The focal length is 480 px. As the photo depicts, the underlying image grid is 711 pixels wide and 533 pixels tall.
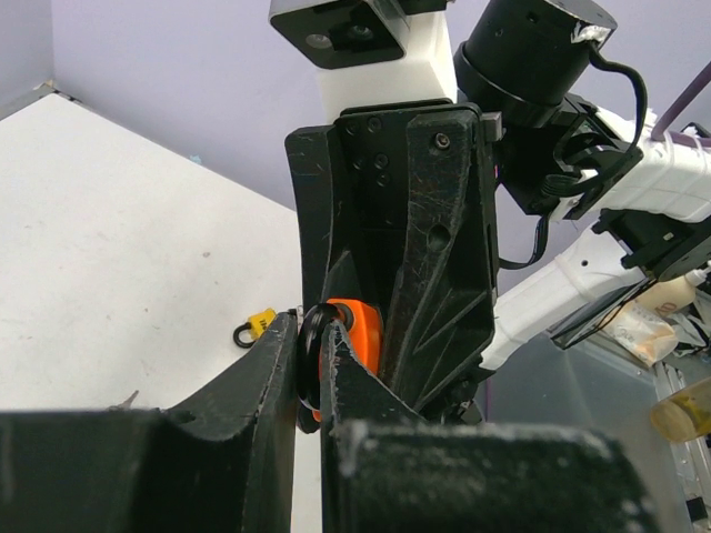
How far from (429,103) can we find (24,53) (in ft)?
2.763

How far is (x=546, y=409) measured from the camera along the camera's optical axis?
774mm

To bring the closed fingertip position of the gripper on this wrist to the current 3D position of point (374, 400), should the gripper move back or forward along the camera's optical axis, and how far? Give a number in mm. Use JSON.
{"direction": "back", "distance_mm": 65}

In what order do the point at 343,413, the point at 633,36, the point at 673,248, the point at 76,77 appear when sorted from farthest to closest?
the point at 76,77 → the point at 633,36 → the point at 673,248 → the point at 343,413

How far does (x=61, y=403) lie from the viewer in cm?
48.7

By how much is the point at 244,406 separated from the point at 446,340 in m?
0.133

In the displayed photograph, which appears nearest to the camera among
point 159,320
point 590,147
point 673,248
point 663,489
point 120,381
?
point 590,147

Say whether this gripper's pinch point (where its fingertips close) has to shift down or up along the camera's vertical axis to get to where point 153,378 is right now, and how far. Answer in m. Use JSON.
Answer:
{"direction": "down", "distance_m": 0.112}

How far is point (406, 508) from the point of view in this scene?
30 mm

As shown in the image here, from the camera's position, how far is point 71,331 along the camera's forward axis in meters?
0.542

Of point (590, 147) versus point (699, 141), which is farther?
point (699, 141)

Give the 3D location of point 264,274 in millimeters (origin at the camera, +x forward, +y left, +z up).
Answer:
(720, 137, -13)

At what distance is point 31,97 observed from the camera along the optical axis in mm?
781

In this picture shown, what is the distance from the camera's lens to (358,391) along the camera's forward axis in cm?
8.7

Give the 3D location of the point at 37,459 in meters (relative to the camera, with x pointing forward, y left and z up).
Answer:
(0.030, 0.021, -0.013)

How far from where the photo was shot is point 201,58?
2.480 feet

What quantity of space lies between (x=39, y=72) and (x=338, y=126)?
853mm

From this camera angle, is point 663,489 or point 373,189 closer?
point 373,189

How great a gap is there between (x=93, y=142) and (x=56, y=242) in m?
0.226

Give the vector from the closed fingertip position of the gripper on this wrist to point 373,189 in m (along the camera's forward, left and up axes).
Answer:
(0.056, -0.021, 0.051)

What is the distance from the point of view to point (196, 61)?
761 mm

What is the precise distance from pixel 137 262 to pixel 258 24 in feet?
1.286

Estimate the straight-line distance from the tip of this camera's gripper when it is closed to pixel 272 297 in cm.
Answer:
55.9

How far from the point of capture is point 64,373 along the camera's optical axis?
0.508 m

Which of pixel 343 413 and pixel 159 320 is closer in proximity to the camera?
pixel 343 413

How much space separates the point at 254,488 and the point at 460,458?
0.122ft

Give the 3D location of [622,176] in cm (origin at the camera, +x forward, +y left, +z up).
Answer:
(31.0, -16.7, 5.7)
